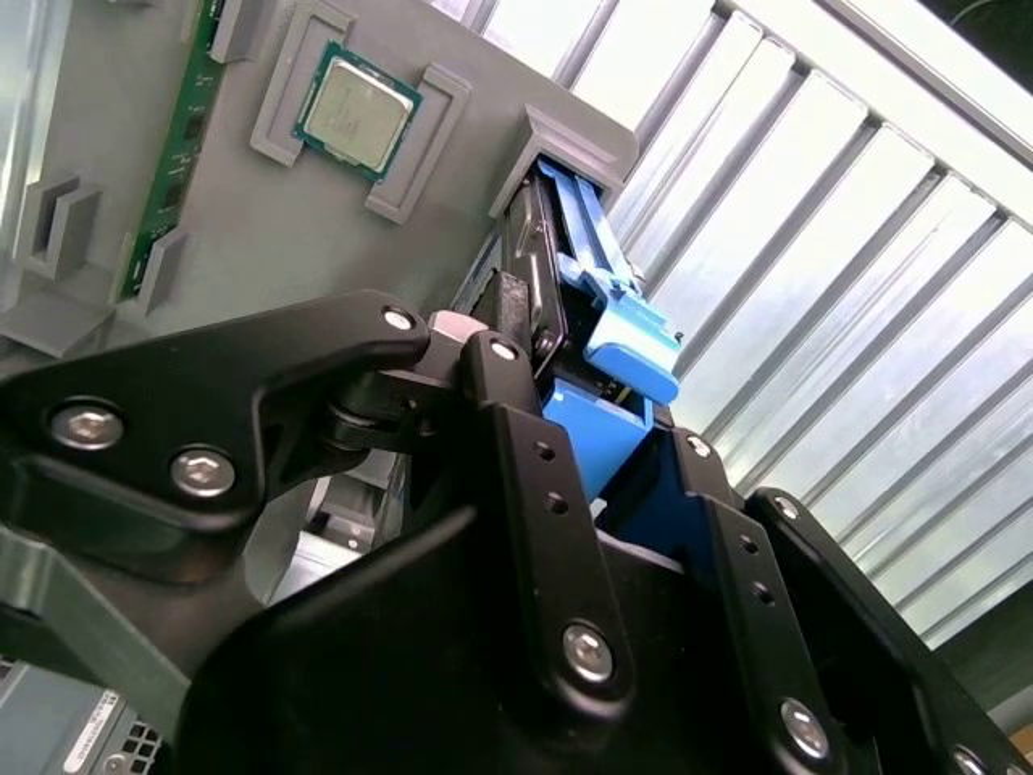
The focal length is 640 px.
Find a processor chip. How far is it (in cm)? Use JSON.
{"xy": [357, 113], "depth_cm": 23.5}
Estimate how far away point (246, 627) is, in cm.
6.0
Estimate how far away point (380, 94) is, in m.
0.231
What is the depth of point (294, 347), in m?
0.091
